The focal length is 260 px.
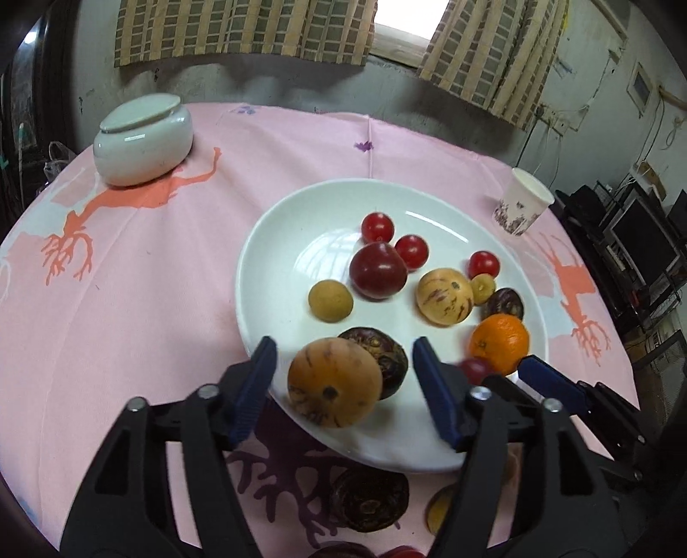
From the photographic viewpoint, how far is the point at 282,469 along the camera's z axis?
110 millimetres

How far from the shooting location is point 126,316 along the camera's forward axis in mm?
138

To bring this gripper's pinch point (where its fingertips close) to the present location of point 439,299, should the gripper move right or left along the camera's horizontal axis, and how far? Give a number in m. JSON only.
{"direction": "right", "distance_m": 0.066}

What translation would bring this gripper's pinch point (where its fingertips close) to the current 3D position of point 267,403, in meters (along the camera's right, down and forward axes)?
(-0.043, 0.039, 0.002)

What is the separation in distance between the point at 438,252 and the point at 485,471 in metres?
0.223

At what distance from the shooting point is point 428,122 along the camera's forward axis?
0.823 metres

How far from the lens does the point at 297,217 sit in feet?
0.689

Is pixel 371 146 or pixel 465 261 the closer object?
pixel 465 261

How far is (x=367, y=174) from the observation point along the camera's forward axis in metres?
0.311

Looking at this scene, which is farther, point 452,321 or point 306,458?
point 452,321

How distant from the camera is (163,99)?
0.204 meters

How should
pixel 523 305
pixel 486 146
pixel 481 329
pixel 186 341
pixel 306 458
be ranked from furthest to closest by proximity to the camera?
pixel 486 146
pixel 523 305
pixel 481 329
pixel 186 341
pixel 306 458

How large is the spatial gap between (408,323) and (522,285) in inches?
5.22

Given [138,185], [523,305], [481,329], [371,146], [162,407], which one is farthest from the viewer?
[371,146]

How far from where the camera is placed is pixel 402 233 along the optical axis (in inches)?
9.79

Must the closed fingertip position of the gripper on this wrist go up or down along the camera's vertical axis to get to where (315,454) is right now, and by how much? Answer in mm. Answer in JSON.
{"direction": "down", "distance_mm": 66}

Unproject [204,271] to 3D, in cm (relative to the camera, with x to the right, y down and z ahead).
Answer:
(-10.4, -0.1, 17.8)

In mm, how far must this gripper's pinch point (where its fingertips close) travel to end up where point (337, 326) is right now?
45

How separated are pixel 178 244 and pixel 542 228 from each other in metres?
0.513

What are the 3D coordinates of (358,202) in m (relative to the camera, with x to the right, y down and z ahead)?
(0.015, -0.067, 0.247)

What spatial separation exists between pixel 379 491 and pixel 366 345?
82mm

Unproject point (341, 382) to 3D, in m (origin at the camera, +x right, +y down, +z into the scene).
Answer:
(-0.001, 0.045, 0.100)

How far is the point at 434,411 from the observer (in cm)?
8.2

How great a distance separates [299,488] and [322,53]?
870 mm

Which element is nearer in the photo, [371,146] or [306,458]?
[306,458]

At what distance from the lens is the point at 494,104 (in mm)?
594

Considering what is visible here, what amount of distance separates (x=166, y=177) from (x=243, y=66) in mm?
714
